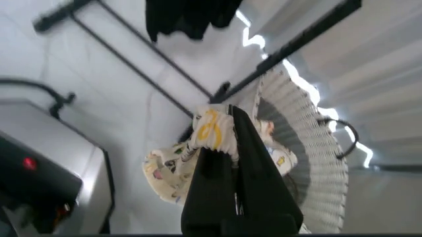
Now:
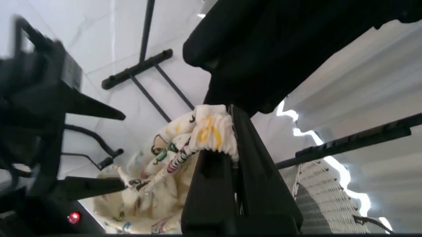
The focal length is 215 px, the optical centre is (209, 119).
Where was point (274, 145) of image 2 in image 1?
[243, 74]
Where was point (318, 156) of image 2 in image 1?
[276, 61]
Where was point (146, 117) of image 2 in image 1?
[98, 60]
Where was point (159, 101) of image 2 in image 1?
[109, 40]
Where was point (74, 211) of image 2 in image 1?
[27, 157]
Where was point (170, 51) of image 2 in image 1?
out of view
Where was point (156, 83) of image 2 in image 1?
[100, 19]
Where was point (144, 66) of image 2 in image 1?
[81, 1]
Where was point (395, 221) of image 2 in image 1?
[359, 127]
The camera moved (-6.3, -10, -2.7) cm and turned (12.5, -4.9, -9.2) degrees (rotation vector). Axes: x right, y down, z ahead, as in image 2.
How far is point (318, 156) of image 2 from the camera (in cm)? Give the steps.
In image 1: (276, 61)
Lens distortion: small
Corrected for the turn = (276, 61) rotated by (-12.5, 4.9, 9.2) degrees = (299, 121)
Parallax in y = 121 - 156 = -35 px
Pixels from centre = 121 - 119 = 2 px
Depth = (focal length * move down - pixels from centre * move ahead) / parallax = (215 * (-10) - 2 * (-2.7)) / (-35) = (-2150 - (-5.4)) / (-35) = -2144.6 / (-35) = 61.3 cm
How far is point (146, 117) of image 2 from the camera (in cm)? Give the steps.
In image 1: (98, 60)
Lens distortion: small
Corrected for the turn = (98, 60) rotated by (-12.5, 4.9, 9.2) degrees = (131, 95)
Parallax in y = 95 - 117 = -22 px
Pixels from centre = 95 - 119 = -24 px
Depth = (focal length * move down - pixels from centre * move ahead) / parallax = (215 * (-10) - (-24) * (-2.7)) / (-22) = (-2150 - 64.8) / (-22) = -2214.8 / (-22) = 100.7 cm
